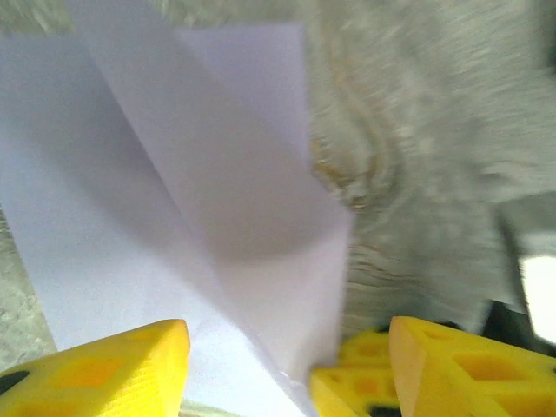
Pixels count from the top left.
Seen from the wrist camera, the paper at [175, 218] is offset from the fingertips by thirty-eight millimetres to the left.
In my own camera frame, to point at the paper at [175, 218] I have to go up.
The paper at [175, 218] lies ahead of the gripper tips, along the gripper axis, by thirty-four millimetres.
